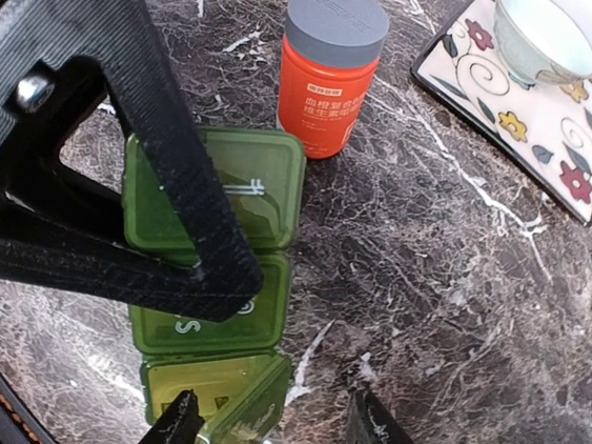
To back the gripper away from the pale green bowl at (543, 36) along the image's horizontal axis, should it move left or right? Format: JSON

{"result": "left"}

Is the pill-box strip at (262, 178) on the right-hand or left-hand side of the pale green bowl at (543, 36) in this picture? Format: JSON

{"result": "left"}

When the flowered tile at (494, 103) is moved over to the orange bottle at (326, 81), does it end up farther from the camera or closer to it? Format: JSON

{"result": "closer"}

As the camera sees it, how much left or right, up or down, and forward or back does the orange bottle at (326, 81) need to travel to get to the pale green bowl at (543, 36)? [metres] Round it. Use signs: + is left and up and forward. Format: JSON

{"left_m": -0.25, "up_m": 0.12, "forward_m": 0.09}

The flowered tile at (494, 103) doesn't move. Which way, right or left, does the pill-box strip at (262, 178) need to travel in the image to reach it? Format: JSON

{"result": "right"}

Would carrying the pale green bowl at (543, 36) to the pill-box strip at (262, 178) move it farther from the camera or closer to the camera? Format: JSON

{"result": "closer"}

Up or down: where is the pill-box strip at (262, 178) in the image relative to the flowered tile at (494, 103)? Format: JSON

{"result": "down"}

